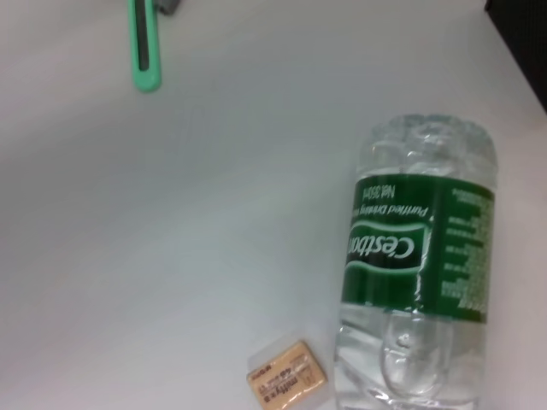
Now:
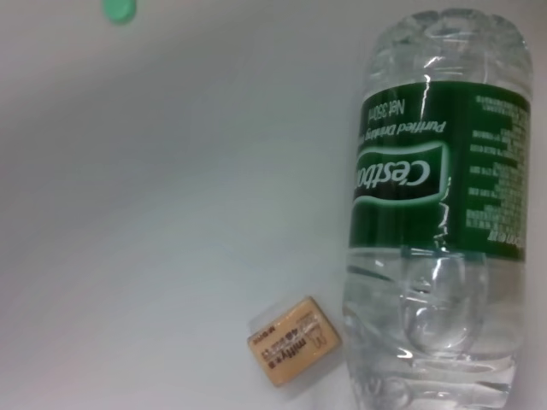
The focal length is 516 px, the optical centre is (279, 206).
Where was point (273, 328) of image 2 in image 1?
[269, 366]
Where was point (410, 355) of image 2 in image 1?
[387, 397]
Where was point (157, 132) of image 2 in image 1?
[177, 185]
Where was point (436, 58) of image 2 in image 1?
[420, 154]
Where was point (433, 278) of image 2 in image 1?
[410, 335]
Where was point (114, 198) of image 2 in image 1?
[134, 241]
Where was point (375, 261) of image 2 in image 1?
[363, 317]
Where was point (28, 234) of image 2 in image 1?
[56, 268]
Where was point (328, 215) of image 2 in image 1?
[322, 269]
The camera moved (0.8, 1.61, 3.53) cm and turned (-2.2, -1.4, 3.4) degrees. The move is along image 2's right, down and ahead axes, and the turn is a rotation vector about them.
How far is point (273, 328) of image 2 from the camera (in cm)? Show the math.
Same point in image 1: (269, 366)
Lens distortion: small
With the camera's turn undone = (269, 366) rotated by (2.2, 1.4, -3.4) degrees = (290, 344)
Shift in x = 290 - 273 = 17 px
Pixels from centre = 290 - 279 = 11 px
Depth = (focal length × move right - pixels from centre × move ahead) / shift = (516 × 0.8 - 11 × 3.53) / 17 = (412.8 - 38.83) / 17 = 373.97 / 17 = 22.0 cm
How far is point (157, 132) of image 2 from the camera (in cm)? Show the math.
Same point in image 1: (177, 185)
Lens distortion: small
With the camera's turn undone = (177, 185) rotated by (2.2, 1.4, -3.4) degrees = (188, 171)
Shift in y = 171 - 132 = 39 px
Pixels from centre = 171 - 206 = -35 px
Depth = (focal length × move down - pixels from centre × move ahead) / shift = (516 × 1.61 - (-35) × 3.53) / 39 = (830.76 - (-123.55)) / 39 = 954.31 / 39 = 24.5 cm
